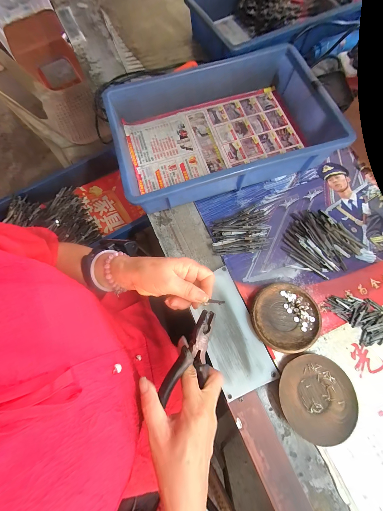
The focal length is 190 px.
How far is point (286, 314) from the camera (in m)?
0.314
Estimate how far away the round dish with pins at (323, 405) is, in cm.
29.2
